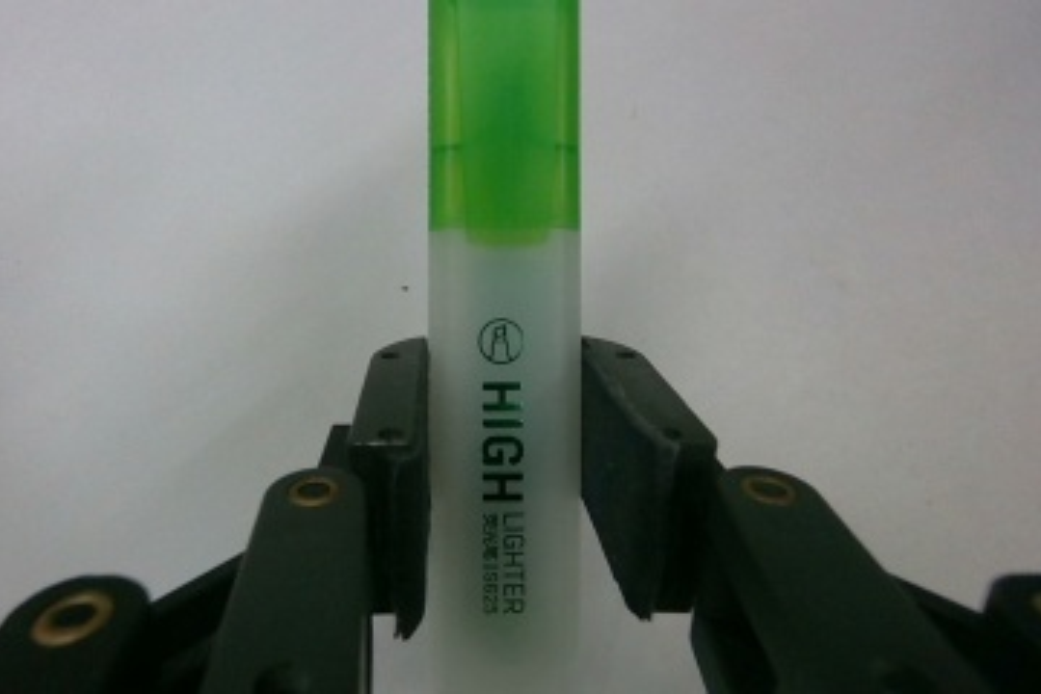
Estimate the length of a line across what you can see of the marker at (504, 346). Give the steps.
Physical span: about 2.1 cm
Edge pixels: (432, 346), (576, 346)
Span in pixels = 576 - 432 = 144 px
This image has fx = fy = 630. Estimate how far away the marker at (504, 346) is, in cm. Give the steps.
Distance = focal length * physical span / span in pixels = 630 * 2.1 / 144 = 9.2 cm
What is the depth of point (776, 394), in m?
0.158
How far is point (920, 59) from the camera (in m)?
0.205
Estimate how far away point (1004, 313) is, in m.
0.167
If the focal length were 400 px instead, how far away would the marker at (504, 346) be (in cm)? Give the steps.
Distance = focal length * physical span / span in pixels = 400 * 2.1 / 144 = 5.8 cm
